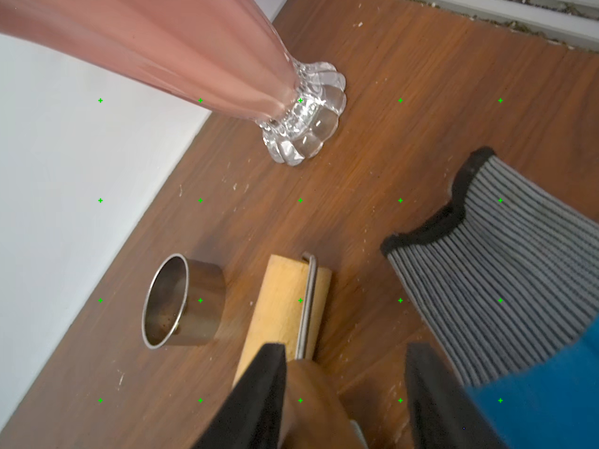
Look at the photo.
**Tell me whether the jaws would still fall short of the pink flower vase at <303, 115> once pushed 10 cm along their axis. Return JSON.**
{"result": true}

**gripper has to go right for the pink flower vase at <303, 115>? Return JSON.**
{"result": false}

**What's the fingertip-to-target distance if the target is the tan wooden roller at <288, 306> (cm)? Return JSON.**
{"result_cm": 9.4}

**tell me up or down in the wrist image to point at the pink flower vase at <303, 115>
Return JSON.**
{"result": "up"}

